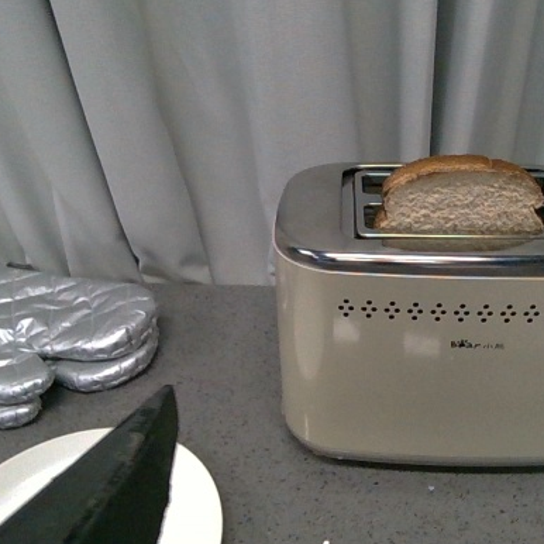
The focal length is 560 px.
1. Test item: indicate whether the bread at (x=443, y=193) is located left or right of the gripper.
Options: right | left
right
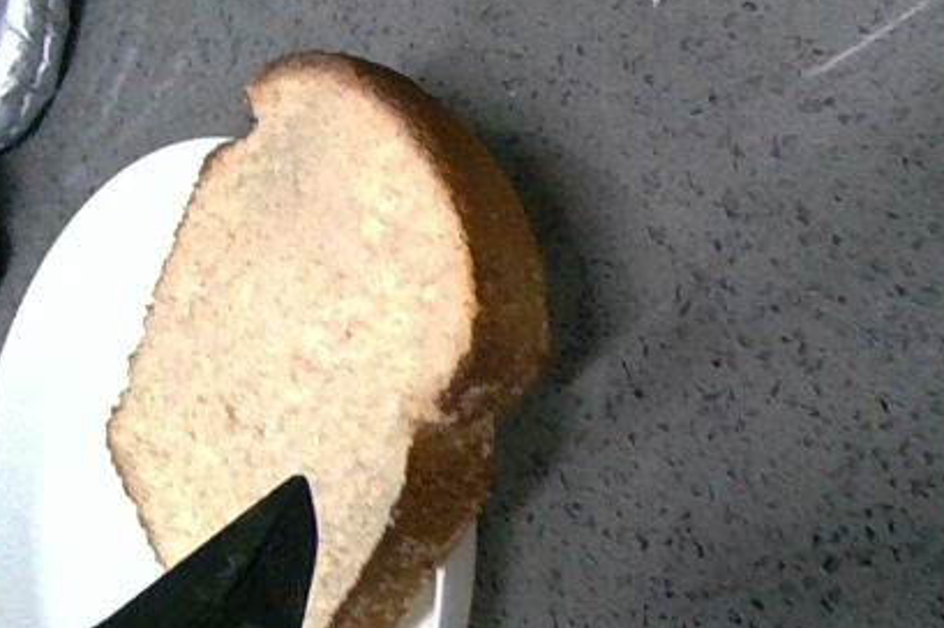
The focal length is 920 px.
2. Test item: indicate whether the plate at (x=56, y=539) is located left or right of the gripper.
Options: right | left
left
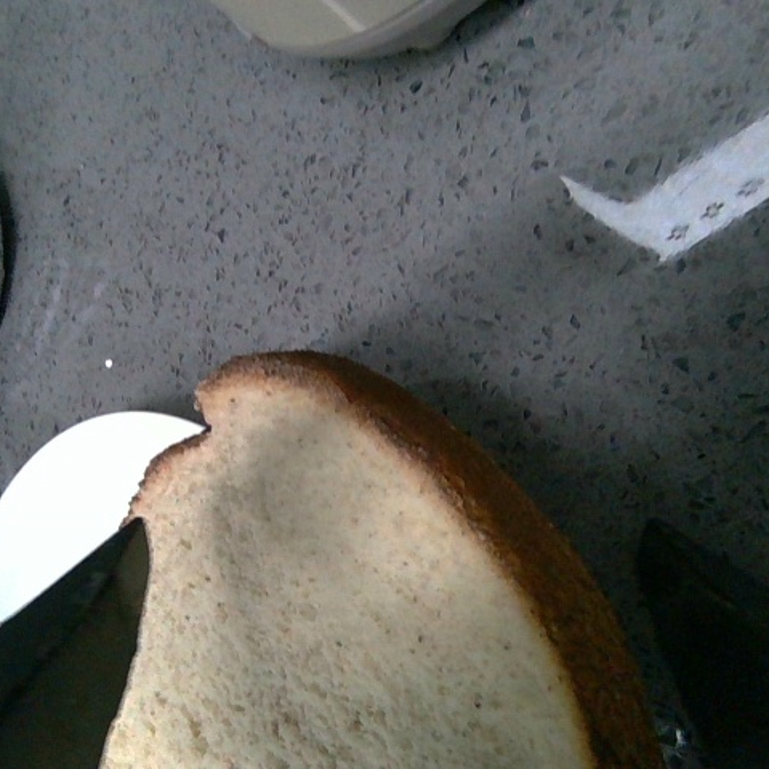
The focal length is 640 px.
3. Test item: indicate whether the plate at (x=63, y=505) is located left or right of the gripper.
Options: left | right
left
